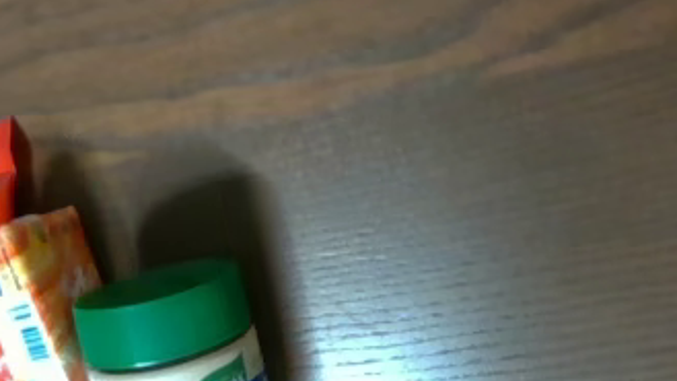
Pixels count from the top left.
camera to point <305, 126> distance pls 26.7 centimeters
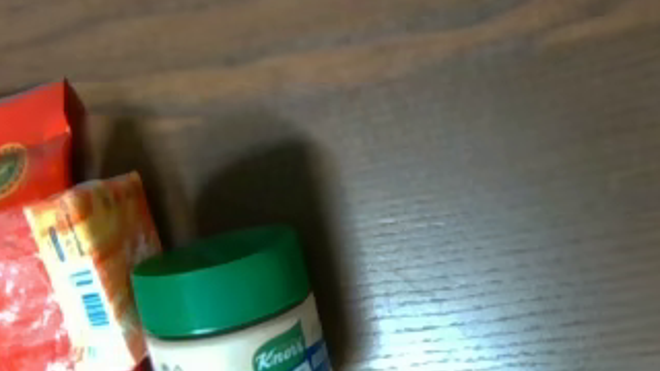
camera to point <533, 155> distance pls 25.3 centimeters
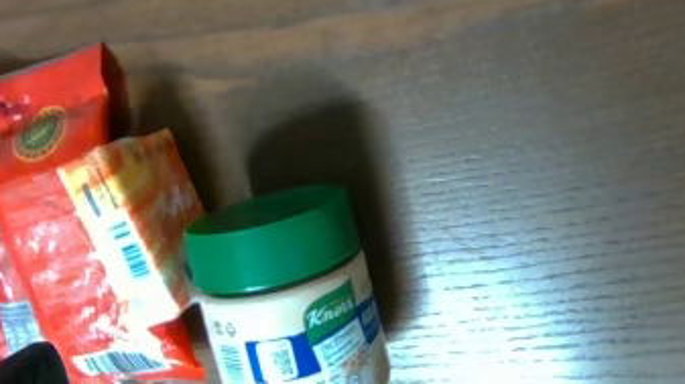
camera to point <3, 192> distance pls 29.9 centimeters
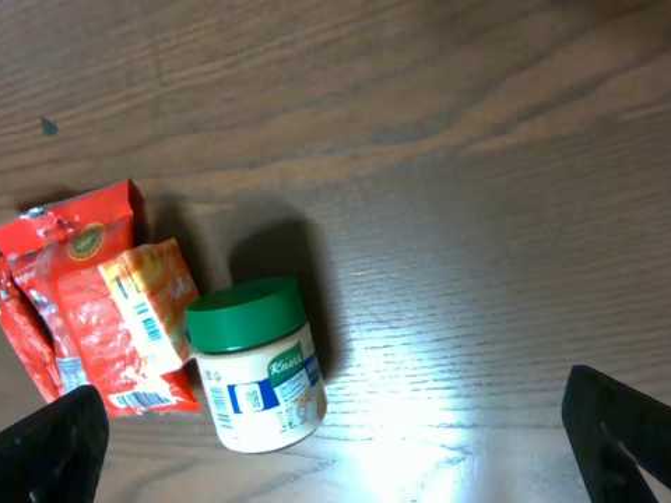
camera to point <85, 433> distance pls 8.7 centimeters
